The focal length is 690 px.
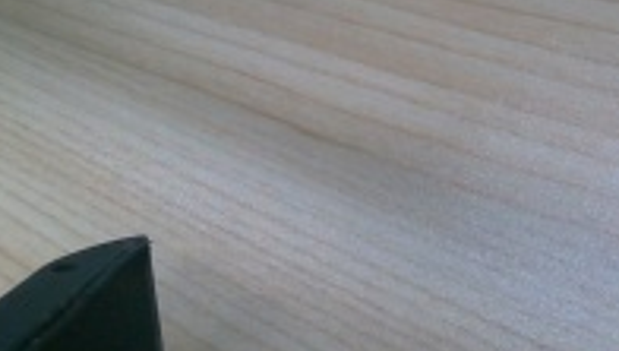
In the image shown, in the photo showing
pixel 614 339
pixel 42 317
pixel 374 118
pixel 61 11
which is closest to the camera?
pixel 42 317

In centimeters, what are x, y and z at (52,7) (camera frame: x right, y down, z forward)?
(-4.7, -3.1, 13.9)

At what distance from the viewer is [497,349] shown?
9.3 cm

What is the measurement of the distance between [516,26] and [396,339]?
6.1 centimetres

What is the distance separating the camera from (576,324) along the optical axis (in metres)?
0.093

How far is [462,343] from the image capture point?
95 millimetres

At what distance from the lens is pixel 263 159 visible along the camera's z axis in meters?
0.115

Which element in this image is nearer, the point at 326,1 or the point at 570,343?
the point at 570,343

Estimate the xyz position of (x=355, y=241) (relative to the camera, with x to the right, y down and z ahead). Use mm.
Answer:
(7, 10, 105)

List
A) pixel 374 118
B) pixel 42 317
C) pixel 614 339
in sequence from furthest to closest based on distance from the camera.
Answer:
pixel 374 118, pixel 614 339, pixel 42 317

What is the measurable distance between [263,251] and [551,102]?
5.3 cm

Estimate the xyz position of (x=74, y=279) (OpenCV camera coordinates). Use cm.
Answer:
(-2.4, 1.1, 7.6)

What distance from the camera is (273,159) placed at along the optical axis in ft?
0.377

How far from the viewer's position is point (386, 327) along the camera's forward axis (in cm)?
9.8

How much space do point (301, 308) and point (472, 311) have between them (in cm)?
2.5

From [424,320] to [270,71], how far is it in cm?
5.3

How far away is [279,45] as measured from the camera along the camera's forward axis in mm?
126

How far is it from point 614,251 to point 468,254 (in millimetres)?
22

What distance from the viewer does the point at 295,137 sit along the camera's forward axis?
11.6cm

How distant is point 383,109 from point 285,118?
1.7 centimetres

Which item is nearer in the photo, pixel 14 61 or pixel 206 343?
pixel 206 343

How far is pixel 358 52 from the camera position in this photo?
123mm
